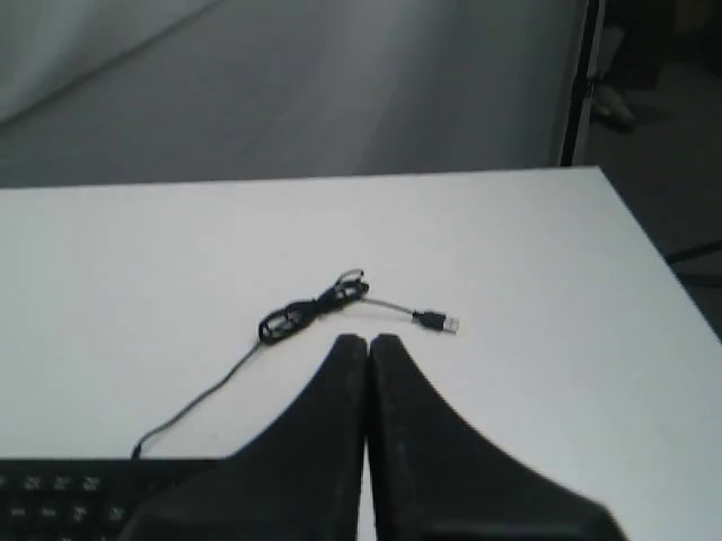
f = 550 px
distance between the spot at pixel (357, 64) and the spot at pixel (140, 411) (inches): 30.6
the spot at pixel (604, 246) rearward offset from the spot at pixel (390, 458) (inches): 18.3
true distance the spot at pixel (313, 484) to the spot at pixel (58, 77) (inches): 44.4
